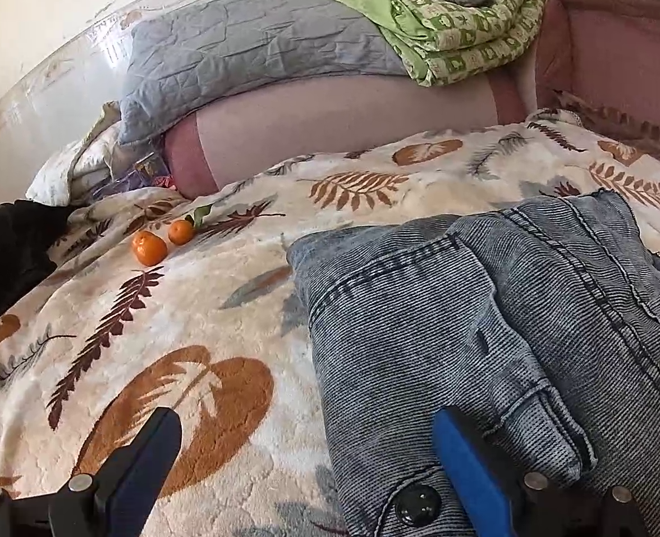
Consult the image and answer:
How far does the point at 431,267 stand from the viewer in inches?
5.83

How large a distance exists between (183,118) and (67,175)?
0.946 feet

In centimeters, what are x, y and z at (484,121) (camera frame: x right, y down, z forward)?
(33.4, -32.7, 64.9)

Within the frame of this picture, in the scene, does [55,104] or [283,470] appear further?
[55,104]

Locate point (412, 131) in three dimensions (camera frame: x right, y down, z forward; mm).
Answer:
(168, -280, 649)

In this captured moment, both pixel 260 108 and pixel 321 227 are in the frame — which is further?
pixel 260 108

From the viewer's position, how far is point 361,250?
173mm

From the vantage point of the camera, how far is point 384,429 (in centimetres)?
11.1

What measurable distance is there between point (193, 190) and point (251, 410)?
1.954ft

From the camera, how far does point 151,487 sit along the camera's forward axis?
72 mm

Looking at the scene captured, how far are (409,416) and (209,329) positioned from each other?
0.17 m

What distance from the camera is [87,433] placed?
0.16m

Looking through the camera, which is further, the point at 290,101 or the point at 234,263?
the point at 290,101

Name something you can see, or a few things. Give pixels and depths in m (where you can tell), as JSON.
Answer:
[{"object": "button", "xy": [416, 505], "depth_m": 0.085}, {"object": "cream blanket", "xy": [205, 324], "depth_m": 0.246}, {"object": "folded pants", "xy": [519, 336]}, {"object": "grey quilt", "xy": [249, 48], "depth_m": 0.555}, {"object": "green patterned blanket", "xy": [463, 26]}]

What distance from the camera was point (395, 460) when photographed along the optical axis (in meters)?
0.10

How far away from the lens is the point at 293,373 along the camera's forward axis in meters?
0.18

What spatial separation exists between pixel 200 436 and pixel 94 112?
1043 millimetres

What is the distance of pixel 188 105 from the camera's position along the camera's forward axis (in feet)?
2.00
